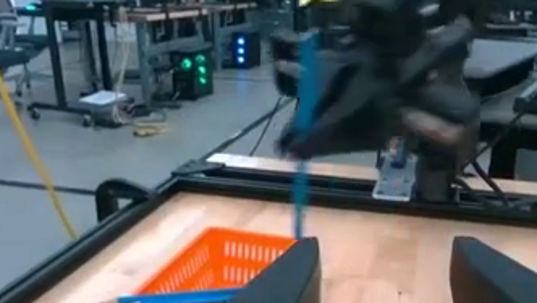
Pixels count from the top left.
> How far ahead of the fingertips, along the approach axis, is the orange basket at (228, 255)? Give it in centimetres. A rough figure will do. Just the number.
36
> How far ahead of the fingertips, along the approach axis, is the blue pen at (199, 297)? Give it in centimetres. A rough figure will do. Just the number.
27
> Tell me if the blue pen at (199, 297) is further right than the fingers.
no
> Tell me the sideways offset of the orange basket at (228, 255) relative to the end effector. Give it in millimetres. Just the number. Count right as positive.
-123
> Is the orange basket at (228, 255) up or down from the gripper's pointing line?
down
